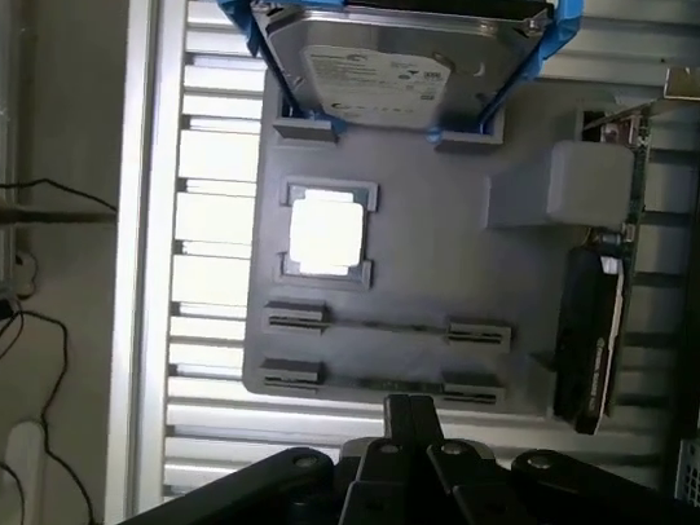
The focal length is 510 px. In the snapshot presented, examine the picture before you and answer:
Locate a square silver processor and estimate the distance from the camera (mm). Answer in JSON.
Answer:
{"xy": [329, 230], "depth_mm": 302}

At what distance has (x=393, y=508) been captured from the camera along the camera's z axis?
0.271 feet

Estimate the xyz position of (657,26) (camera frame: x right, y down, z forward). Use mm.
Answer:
(194, -149, 308)

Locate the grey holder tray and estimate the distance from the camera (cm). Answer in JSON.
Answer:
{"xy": [528, 260], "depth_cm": 31.0}

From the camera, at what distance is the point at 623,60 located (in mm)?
311

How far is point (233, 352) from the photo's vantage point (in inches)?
13.06

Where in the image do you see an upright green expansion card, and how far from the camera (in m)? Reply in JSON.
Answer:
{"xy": [604, 312], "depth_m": 0.239}

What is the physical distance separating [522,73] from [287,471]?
0.168 metres

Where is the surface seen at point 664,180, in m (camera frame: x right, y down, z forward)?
(0.200, -0.052, 0.314)

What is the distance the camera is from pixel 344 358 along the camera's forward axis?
12.57 inches

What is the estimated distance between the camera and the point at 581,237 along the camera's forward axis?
12.07 inches

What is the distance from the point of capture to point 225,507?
86 mm

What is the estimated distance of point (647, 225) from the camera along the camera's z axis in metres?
0.316

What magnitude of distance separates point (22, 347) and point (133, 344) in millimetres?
1148

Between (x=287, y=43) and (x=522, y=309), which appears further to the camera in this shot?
(x=522, y=309)

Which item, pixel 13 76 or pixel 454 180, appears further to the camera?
pixel 13 76

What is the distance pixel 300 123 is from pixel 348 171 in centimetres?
4.9

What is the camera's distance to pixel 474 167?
30.9 centimetres

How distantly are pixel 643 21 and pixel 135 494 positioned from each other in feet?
1.475

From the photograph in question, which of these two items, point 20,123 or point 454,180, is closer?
point 454,180
